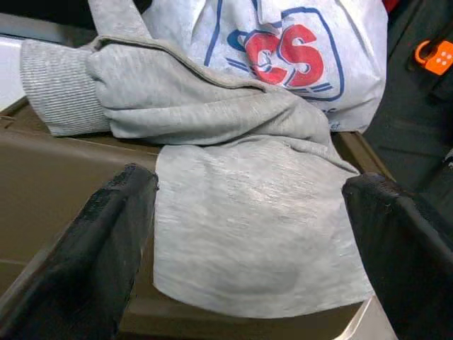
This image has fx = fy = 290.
For the ribbed cuff at [60, 88], the width is 5cm.
The longest visible dimension of the ribbed cuff at [60, 88] is 7cm.
The z-distance from the camera to the grey sweatshirt at [233, 213] is 22cm.
